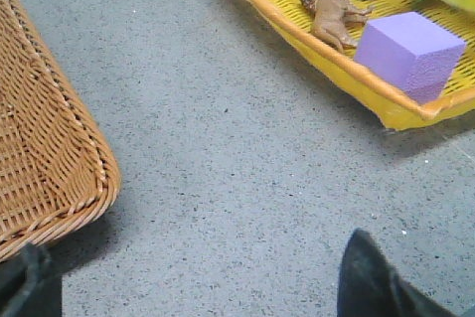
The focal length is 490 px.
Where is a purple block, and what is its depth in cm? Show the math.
Location: (405, 48)
Edge pixels: (366, 27), (449, 76)
Span in pixels = √((449 − 366)² + (76 − 27)²) = 96 px
True span ≈ 8.2 cm
Distance = focal length × true span ÷ span in pixels = 490 × 8.2 ÷ 96 = 41.9 cm
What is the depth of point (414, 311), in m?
0.081
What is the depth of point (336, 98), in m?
0.460
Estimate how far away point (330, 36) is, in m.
0.480
